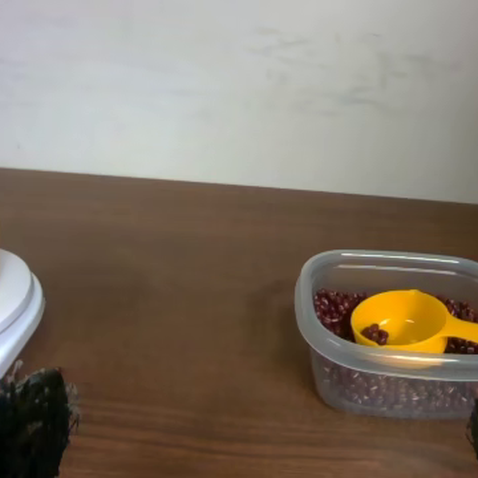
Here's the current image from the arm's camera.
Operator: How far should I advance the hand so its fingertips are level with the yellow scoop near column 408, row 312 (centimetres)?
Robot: 19.2
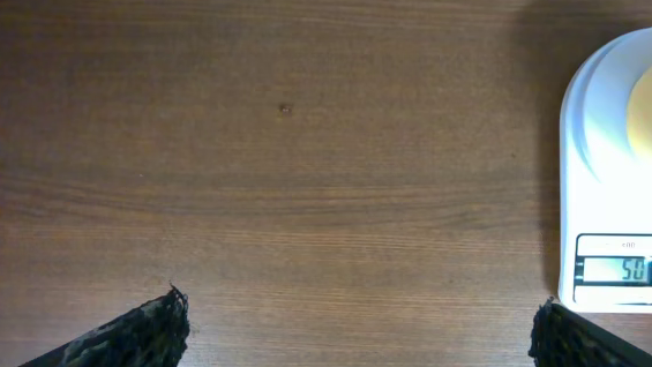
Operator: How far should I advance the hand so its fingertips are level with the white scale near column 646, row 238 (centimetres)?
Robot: 17.0
